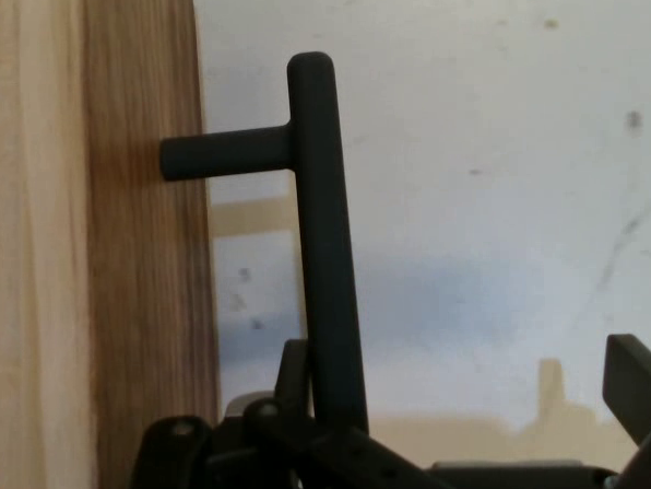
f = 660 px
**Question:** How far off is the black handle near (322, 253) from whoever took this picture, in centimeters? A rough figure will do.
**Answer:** approximately 16 cm

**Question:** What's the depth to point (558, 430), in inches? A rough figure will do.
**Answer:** approximately 9 in

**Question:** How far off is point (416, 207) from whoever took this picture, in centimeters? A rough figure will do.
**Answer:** approximately 26 cm

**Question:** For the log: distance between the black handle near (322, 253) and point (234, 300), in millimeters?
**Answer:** approximately 106 mm

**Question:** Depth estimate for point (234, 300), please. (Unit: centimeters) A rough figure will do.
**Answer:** approximately 26 cm

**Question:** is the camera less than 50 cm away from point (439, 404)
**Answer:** yep

